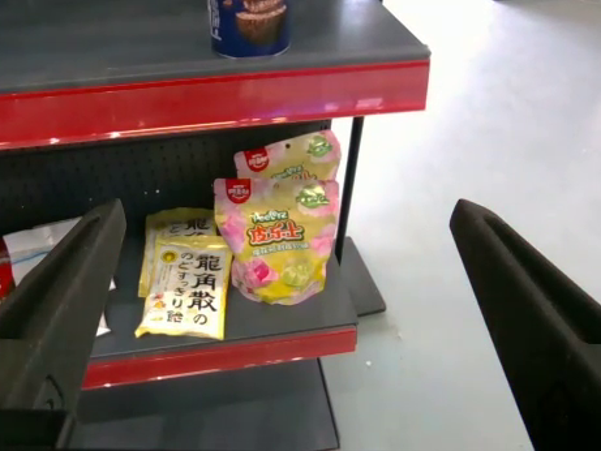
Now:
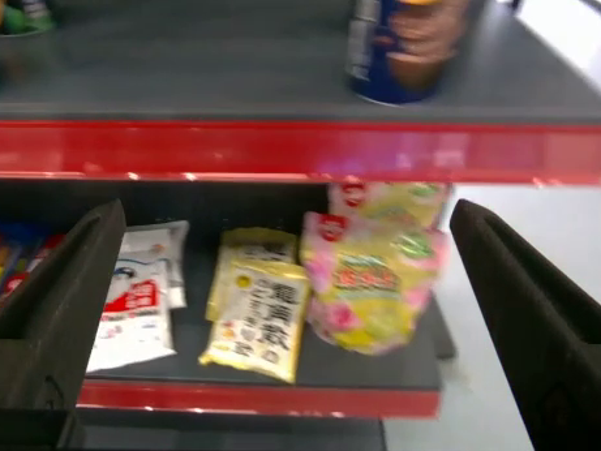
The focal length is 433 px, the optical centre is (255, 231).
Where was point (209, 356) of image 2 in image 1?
[143, 328]
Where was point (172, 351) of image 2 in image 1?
[107, 329]
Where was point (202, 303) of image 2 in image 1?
[134, 283]
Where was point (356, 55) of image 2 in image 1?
[213, 20]
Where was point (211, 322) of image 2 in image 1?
[144, 298]
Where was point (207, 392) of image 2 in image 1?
[144, 361]
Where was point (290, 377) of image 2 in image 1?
[219, 335]
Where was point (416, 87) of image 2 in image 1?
[266, 43]
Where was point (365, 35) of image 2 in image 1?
[215, 1]
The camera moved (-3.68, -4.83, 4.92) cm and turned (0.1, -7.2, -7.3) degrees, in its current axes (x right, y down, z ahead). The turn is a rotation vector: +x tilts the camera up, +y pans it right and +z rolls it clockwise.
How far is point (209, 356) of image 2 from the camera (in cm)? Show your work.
Same point in image 1: (143, 328)
Lens distortion: small
Corrected for the turn = (143, 328) rotated by (-0.1, 7.2, 7.3) degrees = (188, 315)
Parallax in y = 315 − 356 = -41 px
Pixels from centre = 315 − 231 = 84 px
Depth = (focal length × move down − pixels from centre × move ahead) / parallax = (433 × (-4.83) − 84 × 4.92) / (-41) = (-2091.39 − 413.28) / (-41) = -2504.67 / (-41) = 61.1 cm
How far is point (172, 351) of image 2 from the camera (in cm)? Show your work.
Same point in image 1: (107, 329)
Lens distortion: small
Corrected for the turn = (107, 329) rotated by (-0.1, 7.2, 7.3) degrees = (155, 311)
Parallax in y = 311 − 351 = -40 px
Pixels from centre = 311 − 231 = 80 px
Depth = (focal length × move down − pixels from centre × move ahead) / parallax = (433 × (-4.83) − 80 × 4.92) / (-40) = (-2091.39 − 393.6) / (-40) = -2484.99 / (-40) = 62.1 cm
